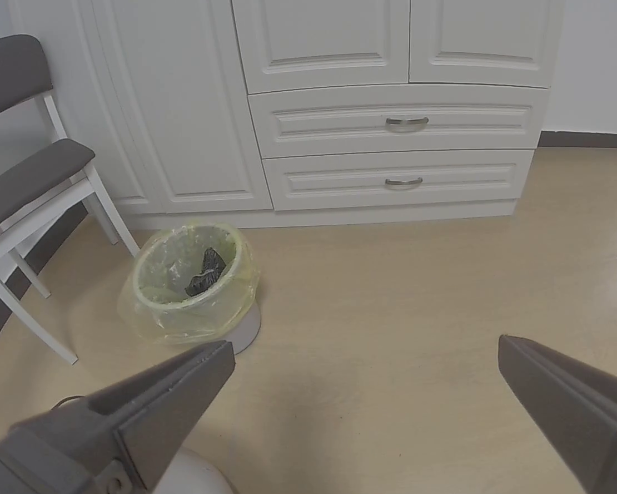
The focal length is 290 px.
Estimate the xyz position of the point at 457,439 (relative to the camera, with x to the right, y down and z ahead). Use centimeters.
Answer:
(25.6, 36.9, 44.8)

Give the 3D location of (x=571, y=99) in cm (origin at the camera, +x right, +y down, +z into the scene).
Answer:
(124.8, -67.5, 90.0)

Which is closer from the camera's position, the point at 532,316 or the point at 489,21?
the point at 489,21

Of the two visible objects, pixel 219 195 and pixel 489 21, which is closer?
pixel 489 21

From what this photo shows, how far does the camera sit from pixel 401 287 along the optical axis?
721 millimetres

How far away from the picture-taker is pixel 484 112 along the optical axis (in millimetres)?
591

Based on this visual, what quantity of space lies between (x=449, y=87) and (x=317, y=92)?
32.6cm

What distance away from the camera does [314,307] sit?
2.395 ft

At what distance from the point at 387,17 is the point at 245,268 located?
0.61 metres

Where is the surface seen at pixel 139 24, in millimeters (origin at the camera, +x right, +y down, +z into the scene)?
(-448, -518, 542)

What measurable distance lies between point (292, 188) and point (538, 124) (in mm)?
734

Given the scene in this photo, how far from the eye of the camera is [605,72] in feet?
2.48

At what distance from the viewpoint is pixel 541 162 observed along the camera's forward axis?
3.378 feet

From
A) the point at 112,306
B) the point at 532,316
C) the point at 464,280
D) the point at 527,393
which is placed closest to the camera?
the point at 527,393

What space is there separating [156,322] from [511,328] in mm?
742

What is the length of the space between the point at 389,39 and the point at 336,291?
2.054ft

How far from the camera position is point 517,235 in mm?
760

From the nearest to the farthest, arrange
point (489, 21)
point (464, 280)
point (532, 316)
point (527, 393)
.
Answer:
point (527, 393), point (489, 21), point (532, 316), point (464, 280)

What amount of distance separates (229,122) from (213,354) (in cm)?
73.9

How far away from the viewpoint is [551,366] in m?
0.06

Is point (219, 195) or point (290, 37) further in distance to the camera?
point (219, 195)

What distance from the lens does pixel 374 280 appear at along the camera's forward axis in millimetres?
756

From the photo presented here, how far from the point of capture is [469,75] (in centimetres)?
53.5
